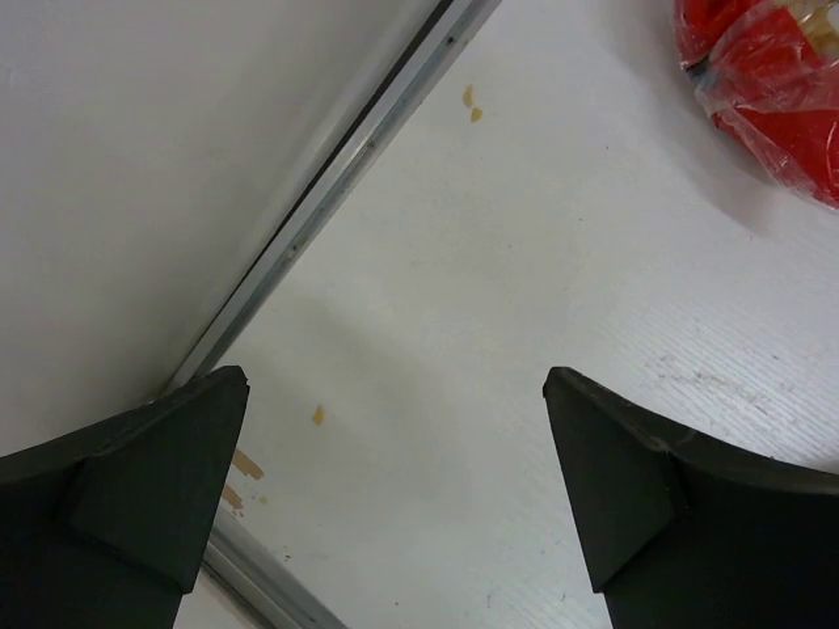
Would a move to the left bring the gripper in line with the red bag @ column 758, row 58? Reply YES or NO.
NO
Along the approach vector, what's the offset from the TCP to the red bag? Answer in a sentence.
Along the tool axis, the red bag sits beyond the tool tip by 134 mm.
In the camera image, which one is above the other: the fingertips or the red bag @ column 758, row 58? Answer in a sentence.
The red bag @ column 758, row 58 appears above the fingertips in the camera image.
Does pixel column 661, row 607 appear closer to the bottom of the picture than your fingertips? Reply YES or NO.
YES.
